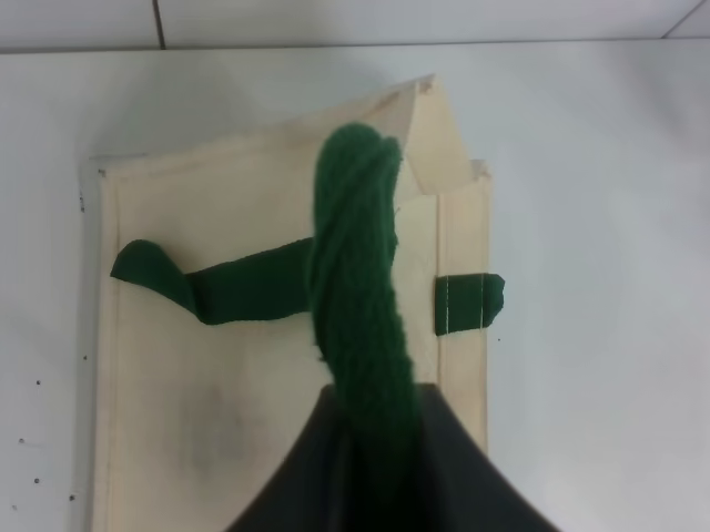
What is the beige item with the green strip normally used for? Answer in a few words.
Carrying things
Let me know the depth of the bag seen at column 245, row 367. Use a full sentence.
The photo places the bag seen at column 245, row 367 at a depth of 0.417 m.
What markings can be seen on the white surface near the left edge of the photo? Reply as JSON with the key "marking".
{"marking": "small dark specks"}
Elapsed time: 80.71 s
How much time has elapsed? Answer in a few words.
80.71 s
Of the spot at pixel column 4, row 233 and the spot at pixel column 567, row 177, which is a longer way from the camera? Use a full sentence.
In terms of distance to the camera, between the spot at pixel column 4, row 233 and the spot at pixel column 567, row 177 the larger belongs to the spot at pixel column 567, row 177.
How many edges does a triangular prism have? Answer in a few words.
Nine edges
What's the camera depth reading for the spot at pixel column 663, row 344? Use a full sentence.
Relative to the camera, the spot at pixel column 663, row 344 sits at a depth of 0.479 m.
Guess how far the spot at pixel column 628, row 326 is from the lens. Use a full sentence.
From the viewpoint of this photo, the spot at pixel column 628, row 326 is 0.477 m away.
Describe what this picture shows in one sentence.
A dark gripper is over a beige bag with a dark green strap-like strip, lying on a white surface.
